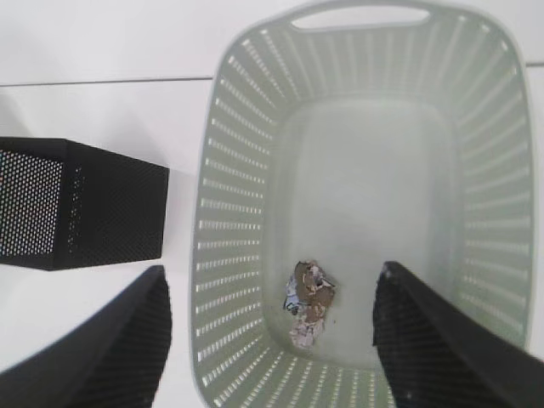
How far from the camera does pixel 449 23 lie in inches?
7.92

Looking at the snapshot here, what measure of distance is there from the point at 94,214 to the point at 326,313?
0.524ft

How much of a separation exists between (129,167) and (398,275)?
0.699 ft

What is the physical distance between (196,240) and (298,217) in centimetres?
9.4

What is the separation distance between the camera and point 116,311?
91 mm

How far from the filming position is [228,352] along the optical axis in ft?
0.783

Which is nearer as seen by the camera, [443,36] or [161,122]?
[443,36]

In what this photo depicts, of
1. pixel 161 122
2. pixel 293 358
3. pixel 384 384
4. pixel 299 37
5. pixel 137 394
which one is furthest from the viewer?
pixel 161 122

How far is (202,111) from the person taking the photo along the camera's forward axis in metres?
0.321

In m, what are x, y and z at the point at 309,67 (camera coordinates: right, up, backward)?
(0.022, 0.073, -0.254)

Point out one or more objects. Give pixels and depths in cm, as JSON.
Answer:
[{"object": "basket", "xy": [230, 220], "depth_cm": 25.4}]

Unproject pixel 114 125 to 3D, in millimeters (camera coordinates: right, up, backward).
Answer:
(-129, 51, -340)

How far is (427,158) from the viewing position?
0.892 ft

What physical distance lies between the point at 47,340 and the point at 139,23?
26.5cm

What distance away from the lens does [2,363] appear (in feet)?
1.121

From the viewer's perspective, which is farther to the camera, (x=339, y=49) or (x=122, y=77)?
(x=122, y=77)

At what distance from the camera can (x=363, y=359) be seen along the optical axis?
27.1 cm

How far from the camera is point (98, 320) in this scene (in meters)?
0.087
